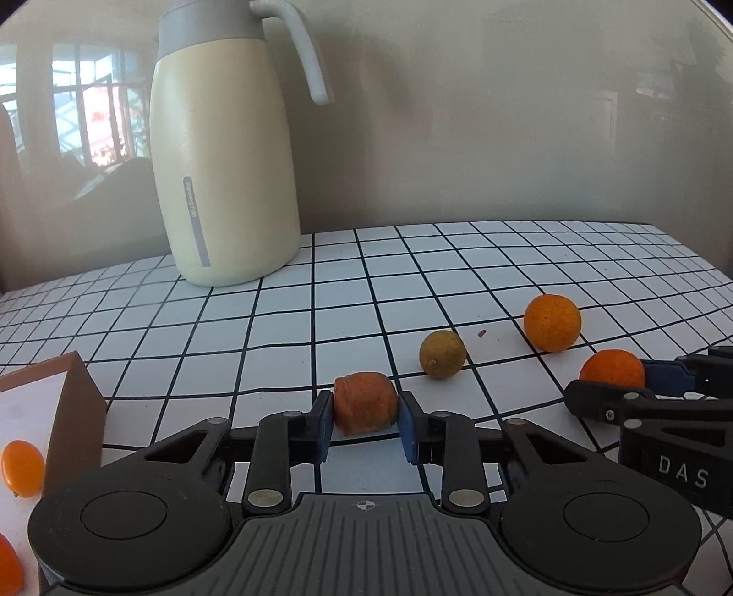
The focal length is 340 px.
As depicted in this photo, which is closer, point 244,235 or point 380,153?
point 244,235

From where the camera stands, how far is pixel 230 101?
213 millimetres

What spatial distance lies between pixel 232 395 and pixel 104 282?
0.936ft

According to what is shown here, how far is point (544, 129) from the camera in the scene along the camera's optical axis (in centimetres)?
36.9

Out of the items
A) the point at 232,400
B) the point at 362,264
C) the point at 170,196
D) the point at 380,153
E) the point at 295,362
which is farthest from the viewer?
the point at 380,153

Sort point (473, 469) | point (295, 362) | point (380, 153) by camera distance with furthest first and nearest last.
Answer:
point (380, 153) → point (295, 362) → point (473, 469)

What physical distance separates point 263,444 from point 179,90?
10.56 inches

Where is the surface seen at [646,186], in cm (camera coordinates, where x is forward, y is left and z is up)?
(42.3, -49.4, 23.0)

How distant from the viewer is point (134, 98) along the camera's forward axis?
284mm

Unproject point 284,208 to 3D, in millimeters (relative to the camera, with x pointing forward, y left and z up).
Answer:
(290, 73, 96)

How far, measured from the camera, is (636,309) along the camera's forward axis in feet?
0.78

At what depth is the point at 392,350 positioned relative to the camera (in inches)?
8.37

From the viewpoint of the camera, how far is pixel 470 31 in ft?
0.96

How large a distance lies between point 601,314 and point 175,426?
0.31 m

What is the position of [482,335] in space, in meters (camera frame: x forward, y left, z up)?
(0.221, -0.077, -0.012)

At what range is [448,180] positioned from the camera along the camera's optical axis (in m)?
0.40

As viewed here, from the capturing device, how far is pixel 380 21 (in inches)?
11.12

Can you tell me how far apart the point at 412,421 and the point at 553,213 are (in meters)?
0.46

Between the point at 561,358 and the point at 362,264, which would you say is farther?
the point at 362,264

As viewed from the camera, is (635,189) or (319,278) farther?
(635,189)

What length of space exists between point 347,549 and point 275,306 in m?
0.23

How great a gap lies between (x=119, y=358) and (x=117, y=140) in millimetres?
302

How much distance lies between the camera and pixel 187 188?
0.763ft
